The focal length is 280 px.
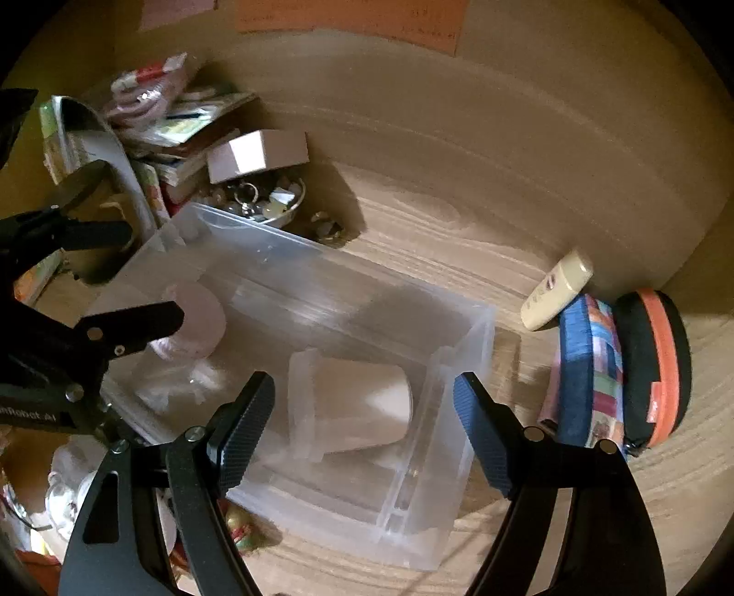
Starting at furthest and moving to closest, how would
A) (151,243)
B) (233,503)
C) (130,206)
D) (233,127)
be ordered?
(233,127) > (130,206) > (151,243) > (233,503)

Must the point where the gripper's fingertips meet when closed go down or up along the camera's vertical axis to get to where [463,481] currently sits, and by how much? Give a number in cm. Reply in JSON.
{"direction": "down", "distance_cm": 5.0}

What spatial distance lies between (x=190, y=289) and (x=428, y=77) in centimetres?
24.5

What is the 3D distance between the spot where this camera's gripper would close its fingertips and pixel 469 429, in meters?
0.055

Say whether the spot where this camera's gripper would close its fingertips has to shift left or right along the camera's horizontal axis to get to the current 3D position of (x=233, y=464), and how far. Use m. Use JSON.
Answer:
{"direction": "left", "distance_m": 0.039}

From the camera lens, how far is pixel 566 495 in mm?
166

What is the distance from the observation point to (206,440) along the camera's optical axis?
67mm

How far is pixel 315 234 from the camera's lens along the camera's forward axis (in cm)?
28.1

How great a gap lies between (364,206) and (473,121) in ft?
0.469

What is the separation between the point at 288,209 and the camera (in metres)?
0.238

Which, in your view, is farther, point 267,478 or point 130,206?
point 130,206

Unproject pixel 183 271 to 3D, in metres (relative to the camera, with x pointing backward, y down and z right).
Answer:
(-0.220, -0.029, -0.163)

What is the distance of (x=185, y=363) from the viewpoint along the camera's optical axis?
0.642 feet

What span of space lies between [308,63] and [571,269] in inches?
11.74

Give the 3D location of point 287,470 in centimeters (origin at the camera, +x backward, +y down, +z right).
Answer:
(-16.7, 11.6, -5.2)

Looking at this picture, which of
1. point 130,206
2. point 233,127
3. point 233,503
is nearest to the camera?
point 233,503

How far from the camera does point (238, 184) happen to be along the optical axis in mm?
222

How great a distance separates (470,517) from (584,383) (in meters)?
0.140

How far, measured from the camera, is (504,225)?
243 mm

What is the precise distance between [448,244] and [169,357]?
0.899ft

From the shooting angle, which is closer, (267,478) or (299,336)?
(267,478)

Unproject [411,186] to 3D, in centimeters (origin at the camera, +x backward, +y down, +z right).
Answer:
(-25.1, -11.1, 4.6)

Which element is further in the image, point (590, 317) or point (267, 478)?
point (590, 317)

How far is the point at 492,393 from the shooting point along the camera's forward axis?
224 millimetres

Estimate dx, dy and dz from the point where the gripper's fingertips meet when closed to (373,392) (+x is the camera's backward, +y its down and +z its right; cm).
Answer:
(-2.3, 1.3, 0.5)

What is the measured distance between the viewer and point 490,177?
21.4cm

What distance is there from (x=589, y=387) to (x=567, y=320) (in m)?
0.077
